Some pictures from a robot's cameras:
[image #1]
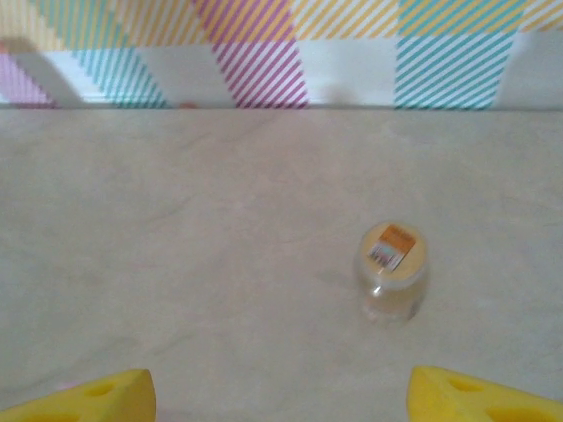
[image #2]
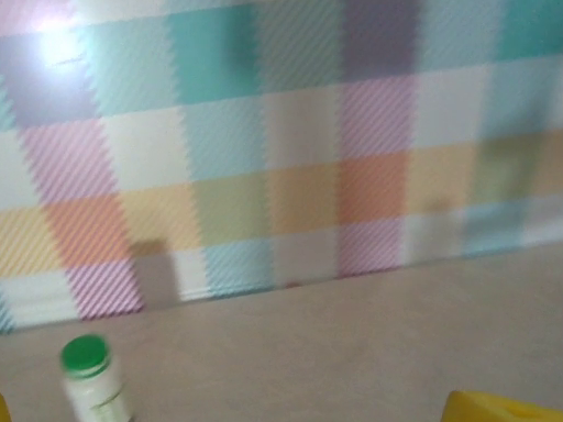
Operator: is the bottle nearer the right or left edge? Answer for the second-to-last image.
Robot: right
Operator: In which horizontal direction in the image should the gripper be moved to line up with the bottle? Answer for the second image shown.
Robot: left
